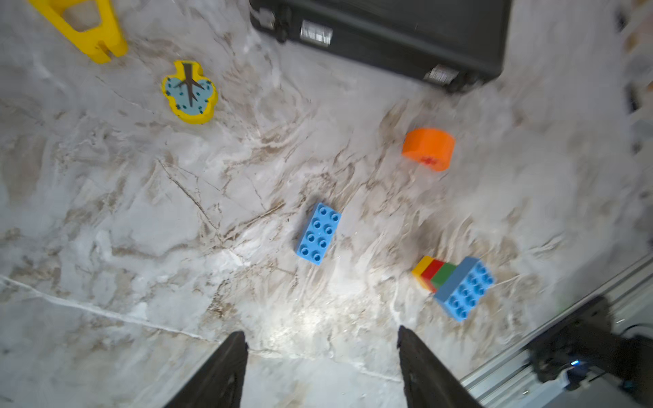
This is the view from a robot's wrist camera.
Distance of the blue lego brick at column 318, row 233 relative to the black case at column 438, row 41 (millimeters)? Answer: Best guess: 238 millimeters.
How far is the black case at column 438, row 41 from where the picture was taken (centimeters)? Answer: The depth is 25 centimeters.
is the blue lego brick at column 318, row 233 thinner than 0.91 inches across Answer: no
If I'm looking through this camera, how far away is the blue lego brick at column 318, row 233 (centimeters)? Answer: Estimated at 27 centimeters.
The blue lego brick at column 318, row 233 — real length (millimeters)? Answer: 62 millimeters, roughly.
